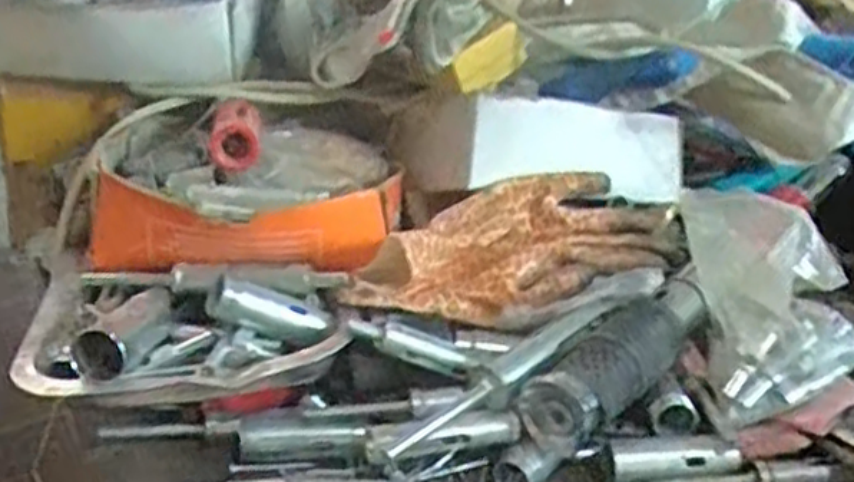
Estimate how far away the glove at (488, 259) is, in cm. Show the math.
Opposite edges: (337, 300), (609, 180)
Physical span: about 17.8 cm
Apparent span = sqrt((609 - 337)^2 + (300 - 180)^2) = 297 px
Focal length: about 910 px
Distance = focal length * physical span / apparent span = 910 * 17.8 / 297 = 54.5 cm
